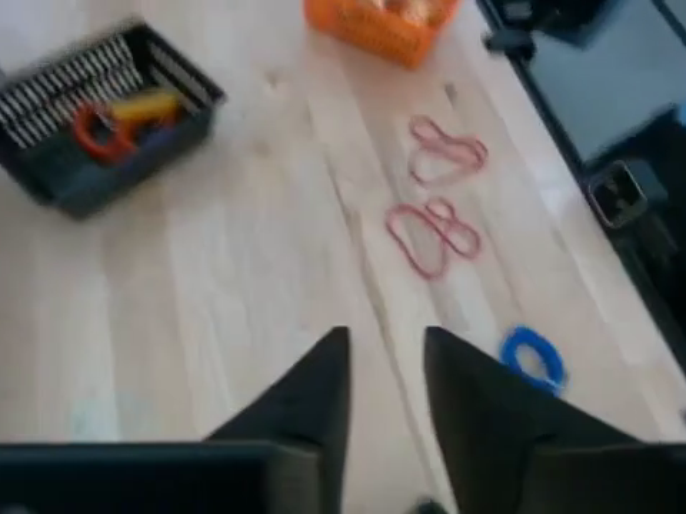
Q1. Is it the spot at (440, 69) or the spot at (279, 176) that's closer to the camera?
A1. the spot at (279, 176)

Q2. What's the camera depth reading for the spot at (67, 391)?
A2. 30.0 cm

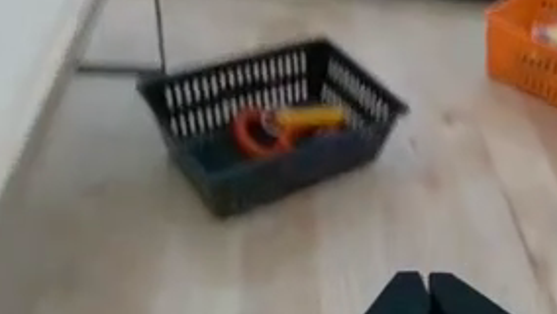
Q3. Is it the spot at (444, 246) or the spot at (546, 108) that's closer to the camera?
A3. the spot at (444, 246)

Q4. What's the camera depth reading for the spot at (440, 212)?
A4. 43.4 cm

